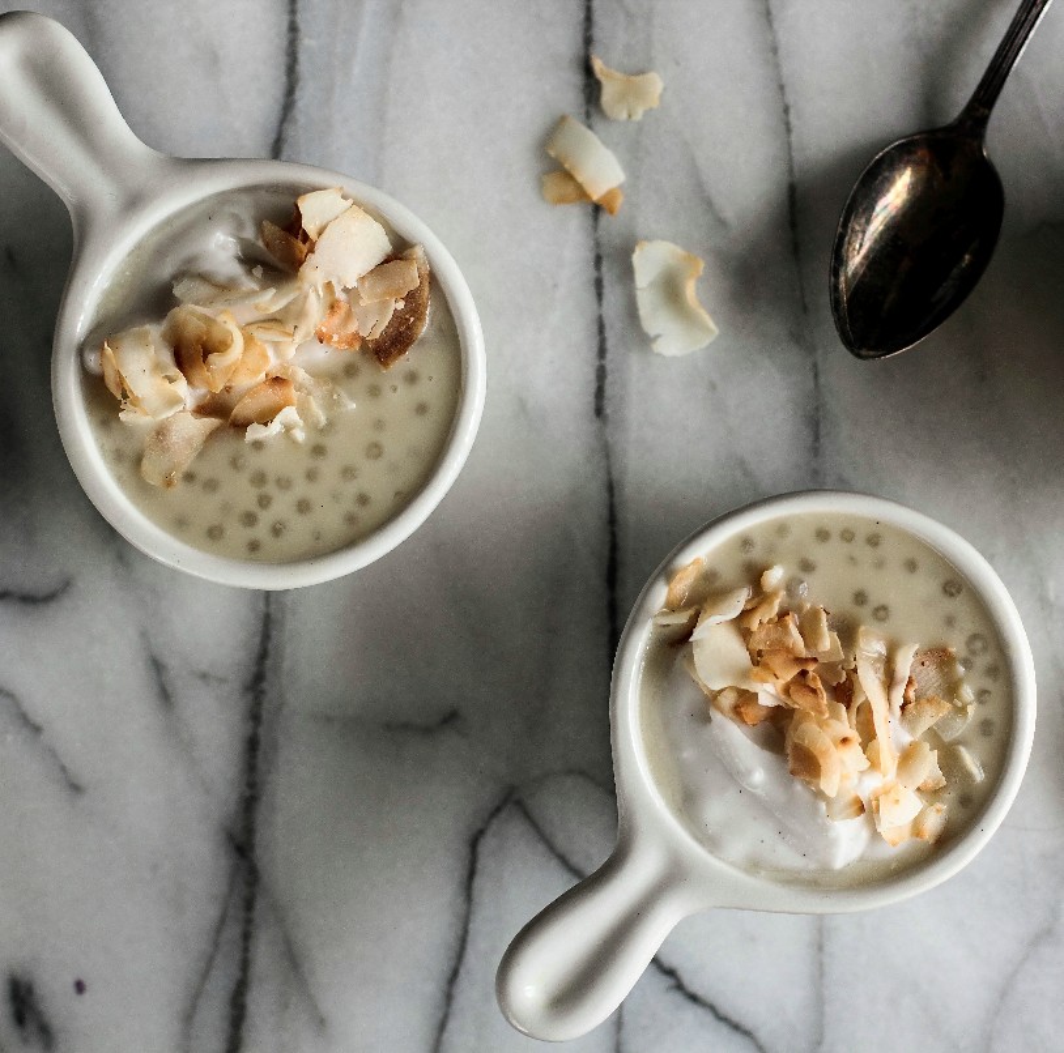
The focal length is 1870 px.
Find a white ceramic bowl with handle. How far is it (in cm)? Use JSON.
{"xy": [665, 848], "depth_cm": 42.7}
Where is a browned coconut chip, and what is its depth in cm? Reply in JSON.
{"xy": [405, 316], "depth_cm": 43.3}
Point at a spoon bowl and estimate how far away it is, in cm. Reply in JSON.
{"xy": [913, 241], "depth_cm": 46.7}
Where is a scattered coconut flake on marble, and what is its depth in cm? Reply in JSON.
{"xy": [671, 298], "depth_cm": 47.6}
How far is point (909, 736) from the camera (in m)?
0.43
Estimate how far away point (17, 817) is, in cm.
47.6
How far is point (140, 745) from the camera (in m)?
0.48
